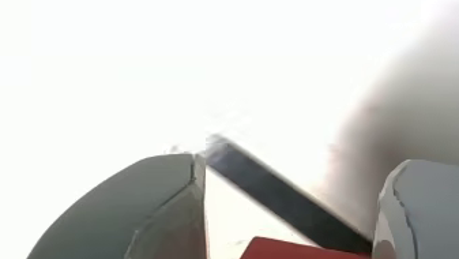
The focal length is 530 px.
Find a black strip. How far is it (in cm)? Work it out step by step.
Location: (225, 157)
Edge pixels: (276, 216), (296, 188)
Span in pixels = sqrt((296 - 276)**2 + (216 - 188)**2) = 34 px
Real span ~ 1.6 cm
Distance from the camera = focal length * real span / span in pixels = 530 * 1.6 / 34 = 24.9 cm
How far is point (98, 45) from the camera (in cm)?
25.5
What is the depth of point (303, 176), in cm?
23.9
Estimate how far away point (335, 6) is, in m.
0.210
